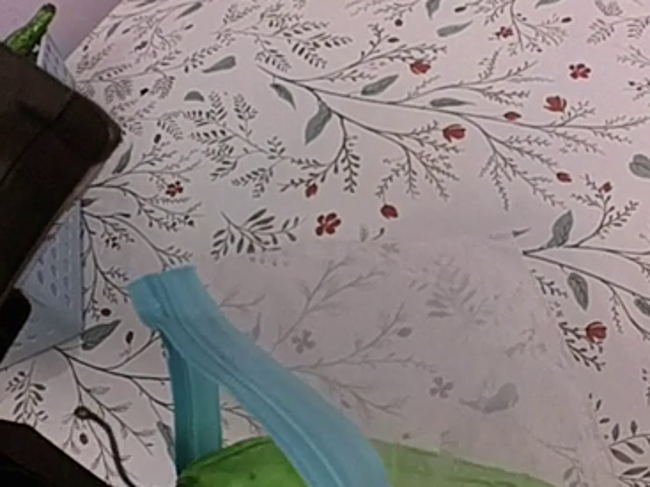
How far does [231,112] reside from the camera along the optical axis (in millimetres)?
464

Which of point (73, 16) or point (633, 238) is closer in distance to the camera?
point (633, 238)

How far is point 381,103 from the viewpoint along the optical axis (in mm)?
425

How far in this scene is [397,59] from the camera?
447 mm

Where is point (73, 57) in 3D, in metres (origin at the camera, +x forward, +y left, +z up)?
(0.595, 0.270, 0.203)

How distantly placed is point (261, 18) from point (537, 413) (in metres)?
0.41

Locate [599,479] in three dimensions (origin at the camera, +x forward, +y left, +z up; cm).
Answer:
(25.2, -13.1, -11.1)

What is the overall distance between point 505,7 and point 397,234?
234mm

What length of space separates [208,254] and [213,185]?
5.9 cm

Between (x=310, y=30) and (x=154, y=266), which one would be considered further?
(x=310, y=30)

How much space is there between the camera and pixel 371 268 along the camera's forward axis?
0.35 meters

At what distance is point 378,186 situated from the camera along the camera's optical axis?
0.38 m

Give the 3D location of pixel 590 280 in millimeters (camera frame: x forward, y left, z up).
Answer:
(310, -146, -19)

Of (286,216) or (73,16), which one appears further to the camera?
(73,16)

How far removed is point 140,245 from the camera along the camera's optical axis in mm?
412

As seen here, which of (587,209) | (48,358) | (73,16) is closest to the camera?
(587,209)

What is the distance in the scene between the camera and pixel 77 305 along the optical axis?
38.7 cm

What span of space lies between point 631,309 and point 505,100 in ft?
0.57

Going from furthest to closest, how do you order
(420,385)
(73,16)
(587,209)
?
(73,16), (587,209), (420,385)

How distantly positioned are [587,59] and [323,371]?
0.957ft

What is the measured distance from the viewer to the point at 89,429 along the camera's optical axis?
0.34 metres

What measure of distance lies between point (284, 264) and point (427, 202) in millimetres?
96

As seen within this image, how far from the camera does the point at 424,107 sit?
412mm
